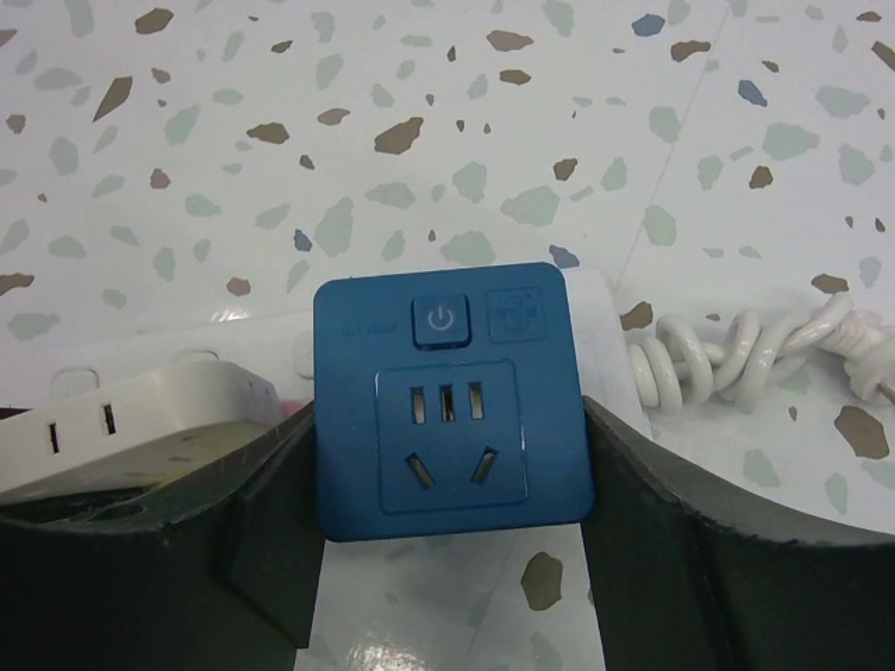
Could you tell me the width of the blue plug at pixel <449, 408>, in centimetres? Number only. 5.9
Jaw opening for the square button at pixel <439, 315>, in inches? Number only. 0.5
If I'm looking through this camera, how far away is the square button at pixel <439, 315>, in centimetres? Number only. 12.5
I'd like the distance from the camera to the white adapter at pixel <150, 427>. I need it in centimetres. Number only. 12.3
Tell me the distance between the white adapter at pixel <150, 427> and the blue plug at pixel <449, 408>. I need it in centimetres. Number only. 6.8
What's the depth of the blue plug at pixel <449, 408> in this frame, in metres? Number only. 0.123
